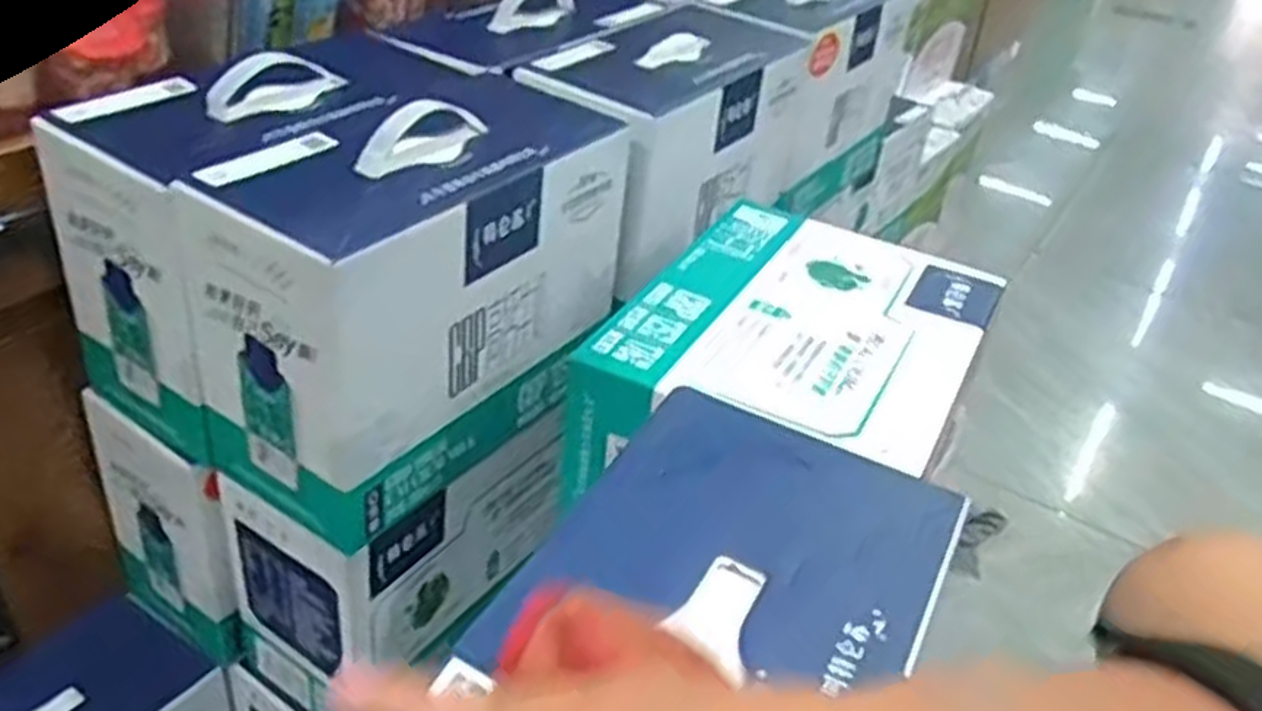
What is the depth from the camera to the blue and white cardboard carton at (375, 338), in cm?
68.1
